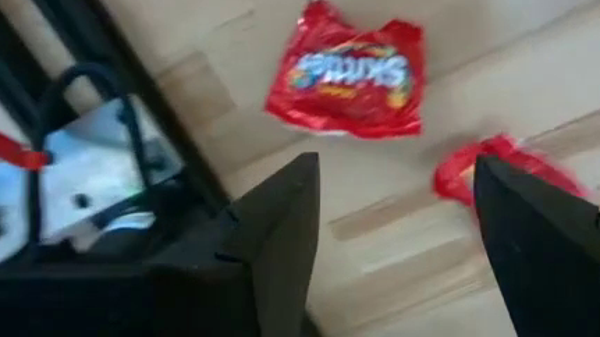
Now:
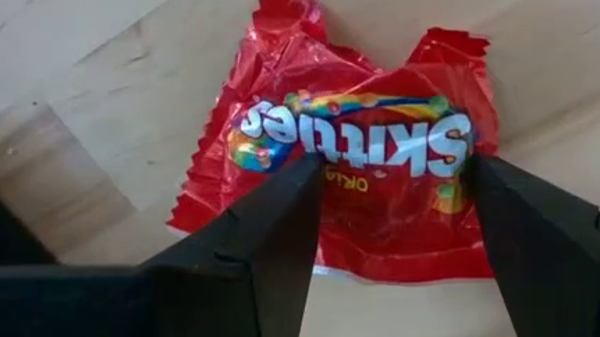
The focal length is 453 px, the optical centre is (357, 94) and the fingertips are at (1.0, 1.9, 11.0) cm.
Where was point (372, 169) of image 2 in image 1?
[357, 82]
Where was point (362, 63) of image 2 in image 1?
[356, 32]
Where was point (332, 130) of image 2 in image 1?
[340, 63]
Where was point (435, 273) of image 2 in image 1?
[386, 135]
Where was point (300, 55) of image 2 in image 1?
[326, 29]
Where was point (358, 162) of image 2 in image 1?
[351, 78]
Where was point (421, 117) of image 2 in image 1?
[382, 55]
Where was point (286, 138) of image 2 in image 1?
[318, 70]
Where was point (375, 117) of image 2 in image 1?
[359, 55]
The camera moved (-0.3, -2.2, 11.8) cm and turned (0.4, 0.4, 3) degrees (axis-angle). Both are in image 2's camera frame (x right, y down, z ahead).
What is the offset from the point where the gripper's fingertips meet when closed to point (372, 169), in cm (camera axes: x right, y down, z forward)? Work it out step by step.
In image 1: (357, 82)
Lens distortion: small
With the camera's turn undone = (357, 82) rotated by (-0.4, -0.4, -3) degrees = (353, 85)
Disparity in y = 85 − 169 = -84 px
Pixels from centre = 85 − 94 = -9 px
Depth = (focal length × move down − pixels from centre × move ahead) / disparity = (453 × (-2.2) − (-9) × 11.8) / (-84) = (-996.6 − (-106.2)) / (-84) = -890.4 / (-84) = 10.6 cm
Right of the camera = (x − centre x) × depth / focal length = (372 − 357) × 10.6 / 453 = 0.4 cm
Down from the camera = (y − centre y) × depth / focal length = (169 − 94) × 10.6 / 453 = 1.8 cm
Offset = (right, down, depth) − fingertips = (0.4, 1.8, 10.6) − (1.0, 1.9, 11.0) = (-0.6, -0.1, -0.4) cm
Between the fingers? yes
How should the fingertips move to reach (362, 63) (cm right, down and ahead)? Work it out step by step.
In image 1: (356, 32)
Lens distortion: small
With the camera's turn undone = (356, 32) rotated by (-0.4, -0.4, -3) degrees = (350, 35)
Disparity in y = 35 − 63 = -28 px
Pixels from centre = 35 − 94 = -59 px
Depth = (focal length × move down − pixels from centre × move ahead) / disparity = (453 × (-2.2) − (-59) × 11.8) / (-28) = (-996.6 − (-696.2)) / (-28) = -300.4 / (-28) = 10.7 cm
Right of the camera = (x − centre x) × depth / focal length = (362 − 357) × 10.7 / 453 = 0.1 cm
Down from the camera = (y − centre y) × depth / focal length = (63 − 94) × 10.7 / 453 = -0.7 cm
Offset = (right, down, depth) − fingertips = (0.1, -0.7, 10.7) − (1.0, 1.9, 11.0) = (-0.9, -2.6, -0.3) cm
Between the fingers? no
